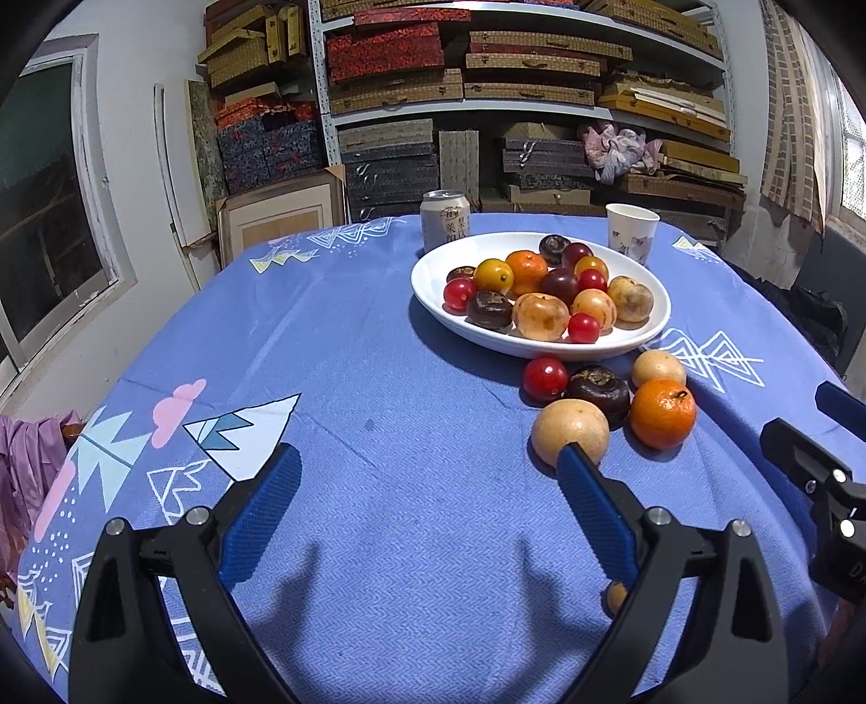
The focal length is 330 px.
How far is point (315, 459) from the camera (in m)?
0.195
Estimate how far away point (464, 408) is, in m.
0.219
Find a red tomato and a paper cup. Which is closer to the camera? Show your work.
Red tomato: pixel (545, 377), depth: about 20.3 cm
Paper cup: pixel (629, 226), depth: about 32.0 cm
Depths: 20.3 < 32.0
Answer: red tomato
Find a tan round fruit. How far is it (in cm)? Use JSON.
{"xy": [566, 421], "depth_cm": 16.3}
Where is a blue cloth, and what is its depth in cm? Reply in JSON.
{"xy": [425, 568], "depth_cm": 13.7}
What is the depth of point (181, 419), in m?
0.227
